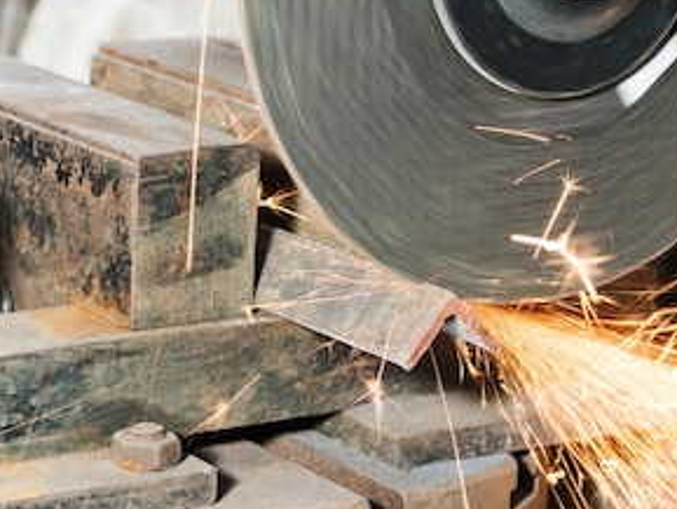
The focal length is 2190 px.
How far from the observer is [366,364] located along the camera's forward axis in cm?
228

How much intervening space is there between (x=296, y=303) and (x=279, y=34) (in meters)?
0.28

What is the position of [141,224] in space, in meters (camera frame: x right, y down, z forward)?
(-0.19, -0.03, 2.09)

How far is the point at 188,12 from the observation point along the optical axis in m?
3.79

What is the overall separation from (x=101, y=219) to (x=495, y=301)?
0.40 metres

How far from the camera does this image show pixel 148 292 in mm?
2102

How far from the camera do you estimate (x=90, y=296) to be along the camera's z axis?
217 centimetres

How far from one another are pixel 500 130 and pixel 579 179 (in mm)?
101

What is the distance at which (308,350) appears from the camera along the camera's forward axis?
221 cm

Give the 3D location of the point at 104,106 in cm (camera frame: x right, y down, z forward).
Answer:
(-25, -16, 233)

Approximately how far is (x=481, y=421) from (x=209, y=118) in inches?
18.7

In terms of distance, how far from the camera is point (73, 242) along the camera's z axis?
219 cm

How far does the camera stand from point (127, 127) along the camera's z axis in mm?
2218

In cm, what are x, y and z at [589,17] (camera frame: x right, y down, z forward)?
(25, -24, 219)

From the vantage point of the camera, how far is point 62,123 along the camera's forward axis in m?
2.22

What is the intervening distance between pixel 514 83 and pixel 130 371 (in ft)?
1.55

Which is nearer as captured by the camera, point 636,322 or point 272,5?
point 272,5

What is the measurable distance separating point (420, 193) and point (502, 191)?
0.31ft

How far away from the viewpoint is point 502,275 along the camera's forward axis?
2.19 metres

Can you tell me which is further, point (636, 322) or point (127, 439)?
point (636, 322)
